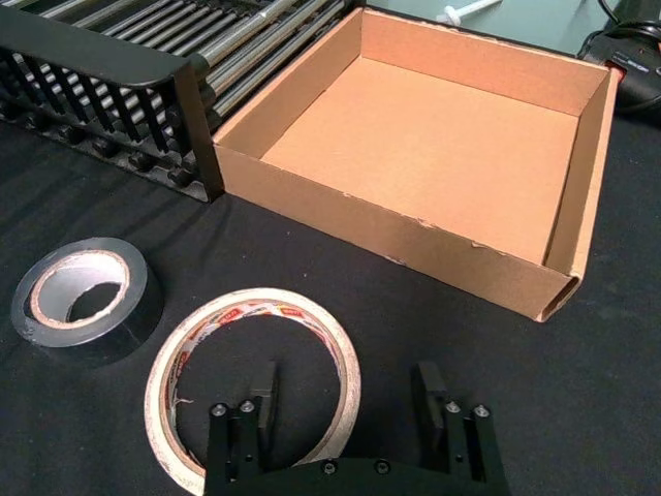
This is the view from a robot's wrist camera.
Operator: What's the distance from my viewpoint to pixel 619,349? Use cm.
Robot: 19.5 centimeters.
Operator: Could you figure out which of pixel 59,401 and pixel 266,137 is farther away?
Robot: Pixel 266,137.
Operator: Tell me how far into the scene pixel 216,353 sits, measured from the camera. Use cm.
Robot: 19.3 centimeters.
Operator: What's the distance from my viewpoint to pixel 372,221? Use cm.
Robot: 21.0 centimeters.
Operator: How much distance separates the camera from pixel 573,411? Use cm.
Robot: 17.8 centimeters.
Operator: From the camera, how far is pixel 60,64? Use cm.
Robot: 18.7 centimeters.
